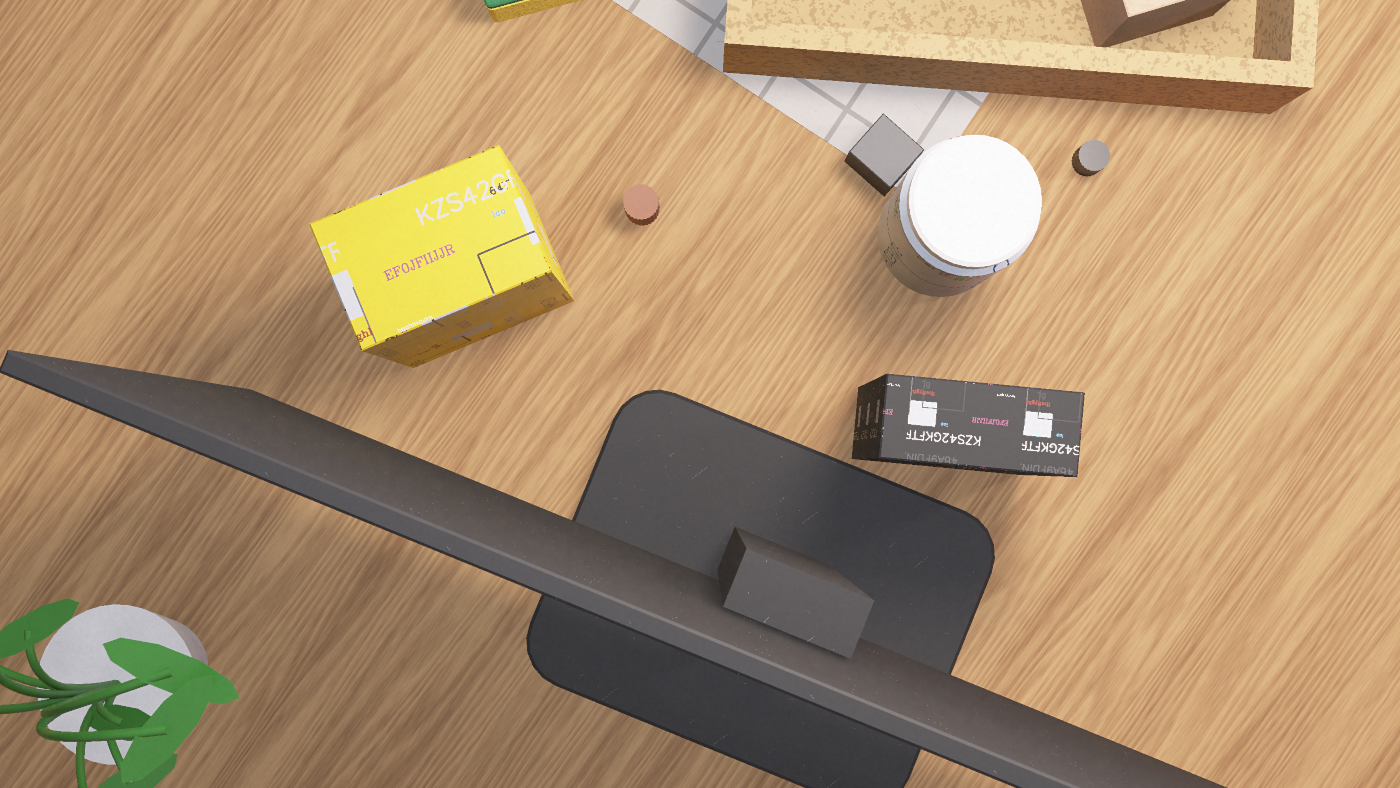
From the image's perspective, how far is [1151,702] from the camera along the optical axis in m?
1.057

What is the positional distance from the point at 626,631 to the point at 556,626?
0.038m

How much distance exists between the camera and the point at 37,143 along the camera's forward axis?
106.8 centimetres

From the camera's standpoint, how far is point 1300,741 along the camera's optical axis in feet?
3.466

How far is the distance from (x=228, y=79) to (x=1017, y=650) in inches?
20.89

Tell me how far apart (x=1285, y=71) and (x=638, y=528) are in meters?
0.410

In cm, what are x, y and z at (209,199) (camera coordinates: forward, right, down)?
(106.7, -26.8, -10.6)

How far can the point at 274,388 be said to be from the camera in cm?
106.3

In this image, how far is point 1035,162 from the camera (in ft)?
3.503

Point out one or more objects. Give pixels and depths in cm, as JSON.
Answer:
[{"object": "cap", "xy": [641, 204], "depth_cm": 104.0}]

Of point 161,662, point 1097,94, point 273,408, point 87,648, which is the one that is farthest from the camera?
point 1097,94

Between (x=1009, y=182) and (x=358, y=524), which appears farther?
(x=358, y=524)

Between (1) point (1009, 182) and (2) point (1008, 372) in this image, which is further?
(2) point (1008, 372)

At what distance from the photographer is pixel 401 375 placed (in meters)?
1.064

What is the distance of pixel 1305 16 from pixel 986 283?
21.3cm

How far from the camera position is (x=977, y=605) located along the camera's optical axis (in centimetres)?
105.1

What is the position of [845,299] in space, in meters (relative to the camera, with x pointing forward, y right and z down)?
(1.065, 0.079, -0.052)

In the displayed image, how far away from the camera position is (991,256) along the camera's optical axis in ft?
3.021
